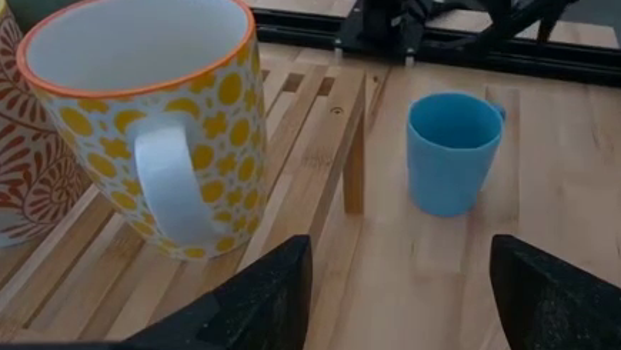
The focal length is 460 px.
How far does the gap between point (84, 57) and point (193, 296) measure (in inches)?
4.51

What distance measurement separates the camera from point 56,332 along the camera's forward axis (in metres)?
0.22

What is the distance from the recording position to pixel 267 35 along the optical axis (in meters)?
0.73

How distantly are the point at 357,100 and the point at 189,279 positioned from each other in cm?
16.7

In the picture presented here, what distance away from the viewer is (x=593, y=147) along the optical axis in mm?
515

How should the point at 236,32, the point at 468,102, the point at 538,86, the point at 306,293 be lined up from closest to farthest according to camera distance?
the point at 306,293, the point at 236,32, the point at 468,102, the point at 538,86

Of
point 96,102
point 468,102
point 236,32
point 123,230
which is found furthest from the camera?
point 468,102

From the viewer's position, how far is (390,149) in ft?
1.75

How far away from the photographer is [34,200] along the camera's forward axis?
24.1 centimetres

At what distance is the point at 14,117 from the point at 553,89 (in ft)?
1.99

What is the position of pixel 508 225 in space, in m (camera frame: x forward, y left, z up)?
(0.441, -0.199, -0.050)

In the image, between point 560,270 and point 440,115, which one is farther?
point 440,115

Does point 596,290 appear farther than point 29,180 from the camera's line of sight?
No

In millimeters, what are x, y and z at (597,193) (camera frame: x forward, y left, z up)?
(463, -309, -20)

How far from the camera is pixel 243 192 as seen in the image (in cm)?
21.3

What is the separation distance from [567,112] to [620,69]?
0.13m

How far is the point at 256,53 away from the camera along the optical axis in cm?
18.5

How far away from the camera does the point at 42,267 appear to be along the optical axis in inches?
9.67

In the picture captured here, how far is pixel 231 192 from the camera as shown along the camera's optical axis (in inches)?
8.08

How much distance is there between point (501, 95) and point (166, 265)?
51.0 cm

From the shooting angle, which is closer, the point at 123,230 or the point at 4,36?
the point at 4,36

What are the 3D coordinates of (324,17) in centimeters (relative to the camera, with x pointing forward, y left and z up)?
(74.7, -2.5, 25.3)

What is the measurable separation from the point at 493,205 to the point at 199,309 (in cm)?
44.1
